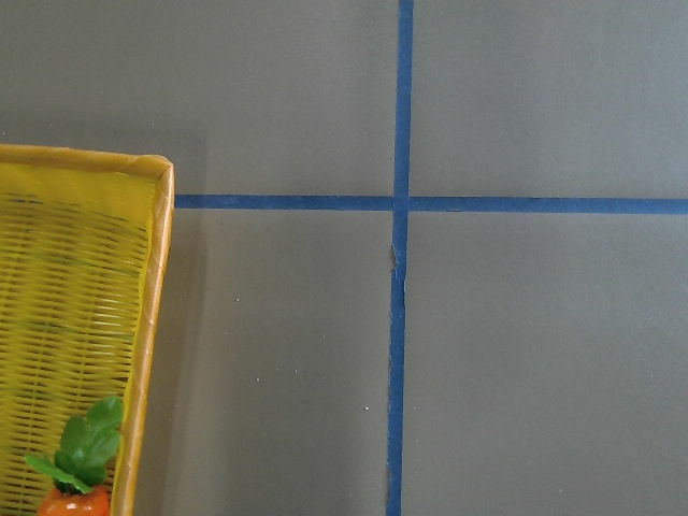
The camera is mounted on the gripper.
**What's the distance between the spot at pixel column 198, row 16 and the spot at pixel column 361, row 498 in millimeters?**
361

**What's the camera depth reading for the spot at pixel column 44, row 442 in millimeters?**
351

**Distance of the spot at pixel column 198, row 16 from camera < 600 millimetres? (Y/N)**
Y

**Can you measure the spot at pixel column 645, row 477 to the spot at pixel column 44, row 442 in millimeters?**
410

**What's the depth of the spot at pixel column 36, row 385 in this frame in millimeters?**
352

